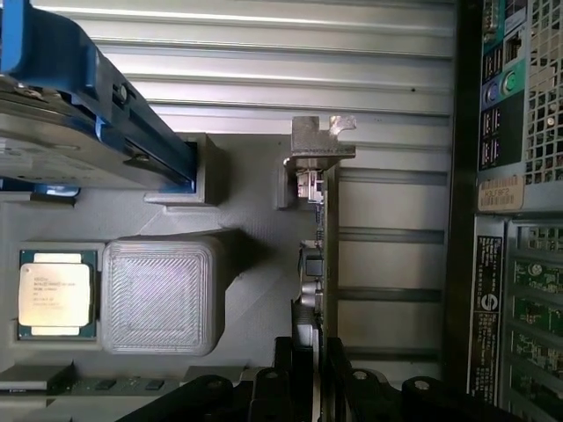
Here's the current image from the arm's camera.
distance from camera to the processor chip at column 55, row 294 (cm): 21
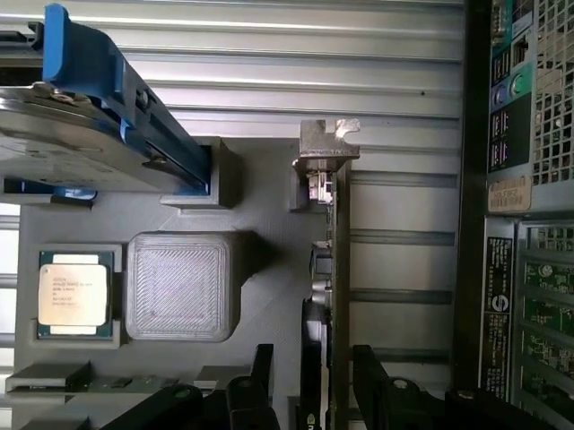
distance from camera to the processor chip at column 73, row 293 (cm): 22
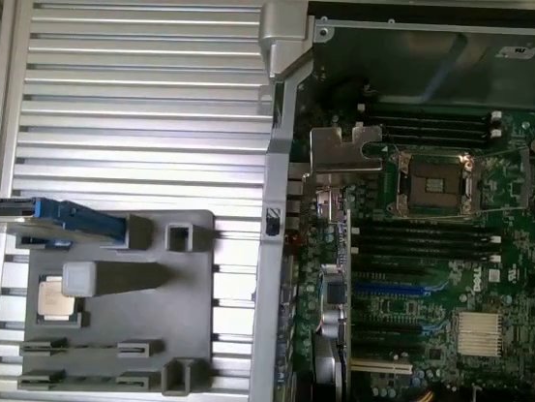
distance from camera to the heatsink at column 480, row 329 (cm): 40
